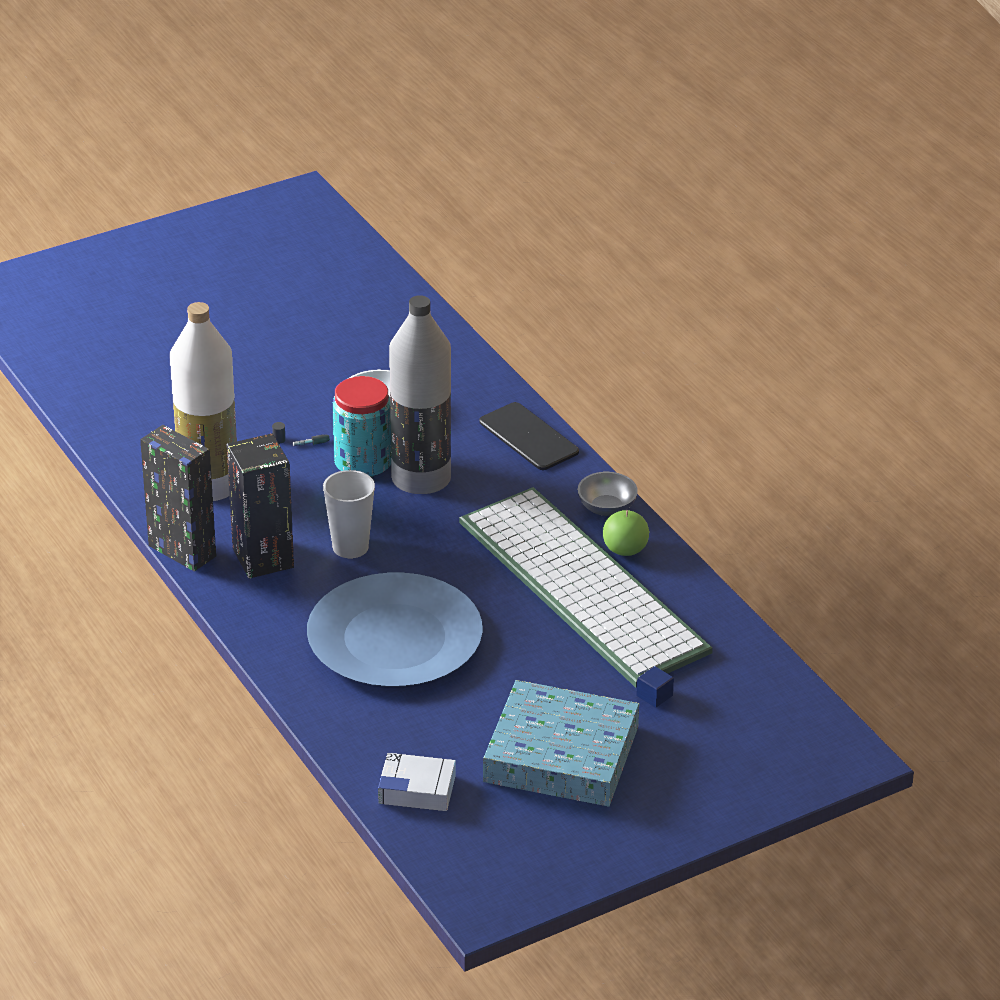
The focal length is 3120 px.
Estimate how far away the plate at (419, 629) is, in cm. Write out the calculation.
Physical span: about 24.0 cm
Opposite edges: (307, 629), (481, 629)
Span in pixels = 481 - 307 = 174 px
Distance = focal length * physical span / span in pixels = 3120 * 24.0 / 174 = 430.3 cm
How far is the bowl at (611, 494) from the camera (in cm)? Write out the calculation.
Physical span: about 8.5 cm
Opposite edges: (578, 494), (636, 494)
Span in pixels = 636 - 578 = 58 px
Distance = focal length * physical span / span in pixels = 3120 * 8.5 / 58 = 457.2 cm
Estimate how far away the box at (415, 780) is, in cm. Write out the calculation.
Physical span: about 9.3 cm
Opposite edges: (381, 777), (452, 785)
Span in pixels = sqrt((452 - 381)^2 + (785 - 777)^2) = 71 px
Distance = focal length * physical span / span in pixels = 3120 * 9.3 / 71 = 408.7 cm
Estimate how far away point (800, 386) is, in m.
6.177
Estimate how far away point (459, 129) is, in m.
6.942
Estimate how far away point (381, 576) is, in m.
4.387
